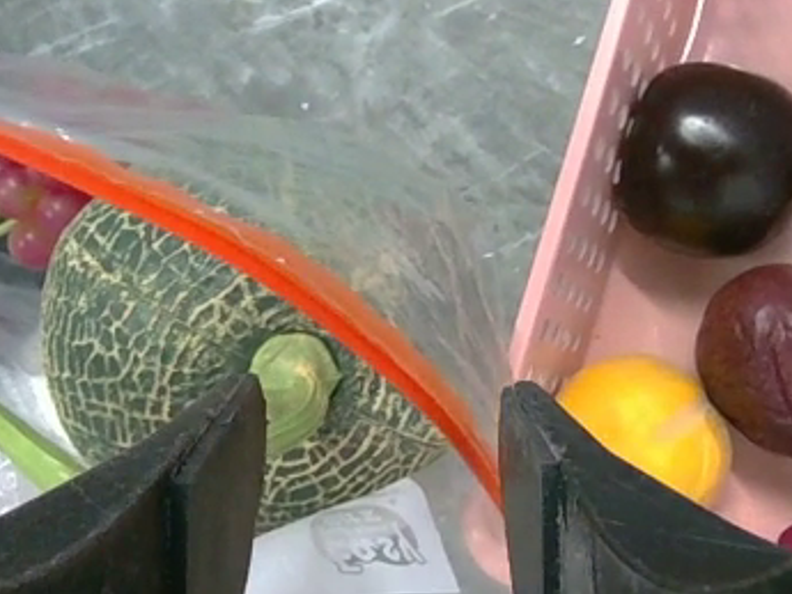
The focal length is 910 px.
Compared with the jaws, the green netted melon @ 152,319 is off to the left.
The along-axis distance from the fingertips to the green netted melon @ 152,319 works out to 3.4 cm.
